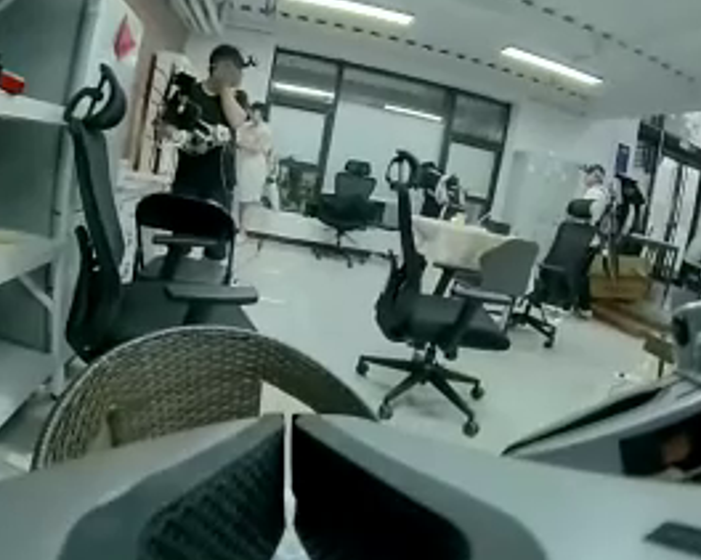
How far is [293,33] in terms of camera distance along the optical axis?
417.1cm

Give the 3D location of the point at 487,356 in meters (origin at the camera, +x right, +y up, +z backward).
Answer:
(0.915, -0.521, -2.699)

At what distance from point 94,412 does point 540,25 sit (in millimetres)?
4262

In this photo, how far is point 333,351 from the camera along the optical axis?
2293 mm

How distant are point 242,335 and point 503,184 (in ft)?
17.256

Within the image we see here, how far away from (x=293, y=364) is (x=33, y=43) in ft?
4.325

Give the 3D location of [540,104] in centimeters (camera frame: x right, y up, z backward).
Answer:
(269.8, 232.5, -508.9)

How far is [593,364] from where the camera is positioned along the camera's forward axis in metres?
2.889

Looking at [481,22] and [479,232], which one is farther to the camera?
[481,22]

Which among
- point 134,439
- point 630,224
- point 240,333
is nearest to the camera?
point 134,439

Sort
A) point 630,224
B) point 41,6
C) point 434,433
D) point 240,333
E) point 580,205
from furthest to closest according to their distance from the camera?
1. point 630,224
2. point 580,205
3. point 434,433
4. point 41,6
5. point 240,333

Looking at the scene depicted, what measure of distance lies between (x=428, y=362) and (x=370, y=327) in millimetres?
869

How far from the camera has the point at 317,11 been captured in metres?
3.962

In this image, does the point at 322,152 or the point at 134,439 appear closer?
the point at 134,439

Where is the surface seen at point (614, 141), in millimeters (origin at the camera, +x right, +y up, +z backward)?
(4034, 1924, -5420)

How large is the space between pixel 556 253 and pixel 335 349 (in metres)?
2.134

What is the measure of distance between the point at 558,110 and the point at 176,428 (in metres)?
6.152

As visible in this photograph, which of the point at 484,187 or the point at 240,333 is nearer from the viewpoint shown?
the point at 240,333

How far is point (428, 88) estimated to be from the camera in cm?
467.2

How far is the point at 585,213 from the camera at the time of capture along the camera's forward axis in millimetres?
3172

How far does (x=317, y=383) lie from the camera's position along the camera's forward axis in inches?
28.07

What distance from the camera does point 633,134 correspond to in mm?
5412

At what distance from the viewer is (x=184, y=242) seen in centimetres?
139.8
